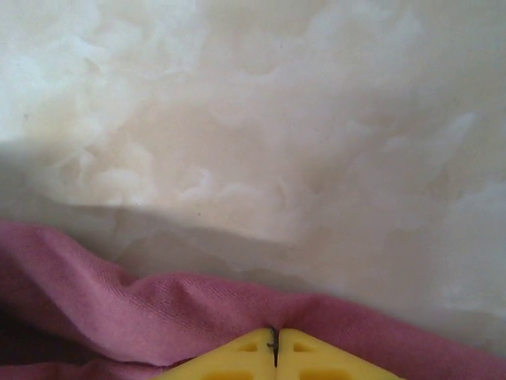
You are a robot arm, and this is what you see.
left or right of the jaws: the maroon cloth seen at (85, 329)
left

